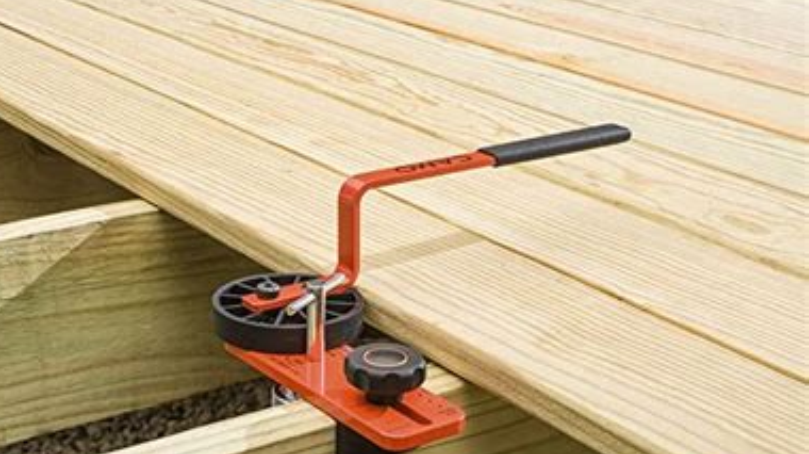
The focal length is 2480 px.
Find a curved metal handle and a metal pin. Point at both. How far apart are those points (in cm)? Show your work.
Curved metal handle: at (454, 167), depth ≈ 173.1 cm
Metal pin: at (311, 295), depth ≈ 160.6 cm
Difference across the image ≈ 13.5 cm
Depth difference = 173.1 - 160.6 = 12.5 cm
Total distance = sqrt(difference across the image^2 + depth difference^2) = sqrt(13.5^2 + 12.5^2) = 18.4 cm
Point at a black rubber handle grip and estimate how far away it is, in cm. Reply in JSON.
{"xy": [556, 143], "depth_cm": 182.7}
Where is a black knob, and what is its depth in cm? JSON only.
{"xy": [386, 371], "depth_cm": 152.4}
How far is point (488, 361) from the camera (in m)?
1.578
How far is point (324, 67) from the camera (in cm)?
230.1
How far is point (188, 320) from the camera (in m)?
1.897
